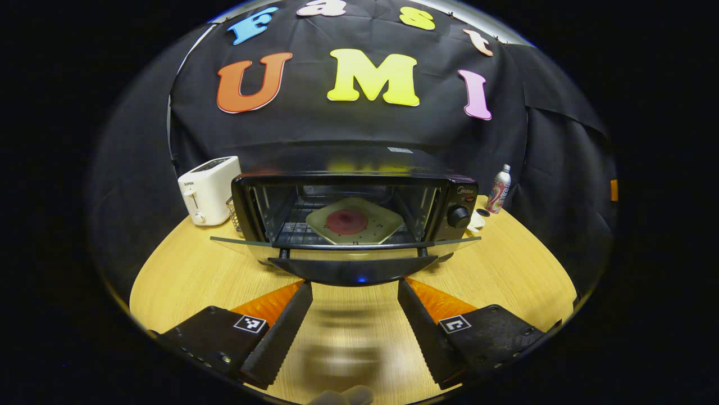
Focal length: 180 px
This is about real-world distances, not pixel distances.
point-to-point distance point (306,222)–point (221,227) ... 25 centimeters
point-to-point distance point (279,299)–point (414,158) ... 27 centimeters
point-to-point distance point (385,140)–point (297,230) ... 44 centimeters
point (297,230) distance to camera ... 30 centimeters
